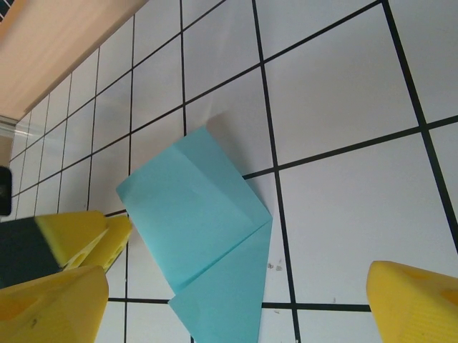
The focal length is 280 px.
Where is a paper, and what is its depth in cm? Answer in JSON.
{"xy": [202, 223], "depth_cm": 23.5}
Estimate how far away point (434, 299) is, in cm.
6.5
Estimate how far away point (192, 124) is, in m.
0.294
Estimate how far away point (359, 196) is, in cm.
18.2
